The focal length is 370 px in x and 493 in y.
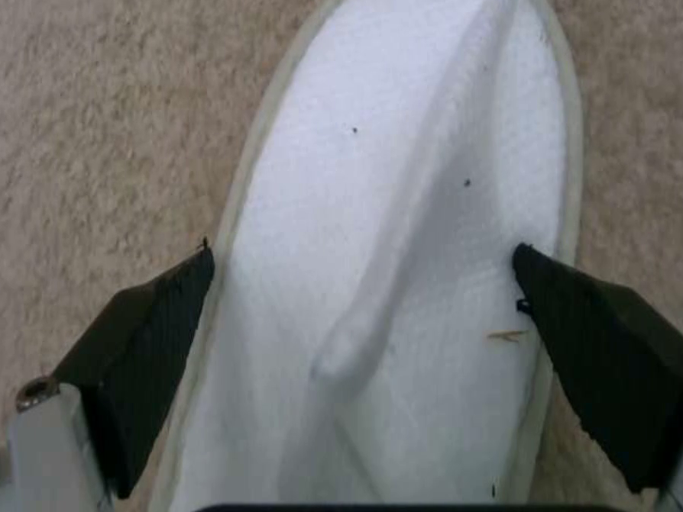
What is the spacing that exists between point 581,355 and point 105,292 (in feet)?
0.569

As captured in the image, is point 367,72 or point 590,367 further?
point 367,72

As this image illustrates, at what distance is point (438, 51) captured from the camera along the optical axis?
13.7cm

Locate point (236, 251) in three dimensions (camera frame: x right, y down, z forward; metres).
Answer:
(-0.039, -0.001, 0.138)

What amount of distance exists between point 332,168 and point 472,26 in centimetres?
6.3

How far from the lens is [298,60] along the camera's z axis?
0.151 m

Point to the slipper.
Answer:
[396, 239]

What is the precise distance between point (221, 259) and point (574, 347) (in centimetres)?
11.4

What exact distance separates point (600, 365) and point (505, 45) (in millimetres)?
89

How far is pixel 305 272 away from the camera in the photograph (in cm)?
12.9

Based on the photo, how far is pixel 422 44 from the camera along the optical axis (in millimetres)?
139

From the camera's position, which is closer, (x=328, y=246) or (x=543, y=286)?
(x=543, y=286)

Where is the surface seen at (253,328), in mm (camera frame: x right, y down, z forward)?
(-30, 19, 128)

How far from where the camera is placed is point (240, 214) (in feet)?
0.463

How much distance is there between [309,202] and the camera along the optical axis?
0.137m

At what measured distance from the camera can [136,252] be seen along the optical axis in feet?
0.516

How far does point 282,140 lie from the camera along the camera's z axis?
5.72 inches

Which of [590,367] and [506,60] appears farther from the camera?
[506,60]
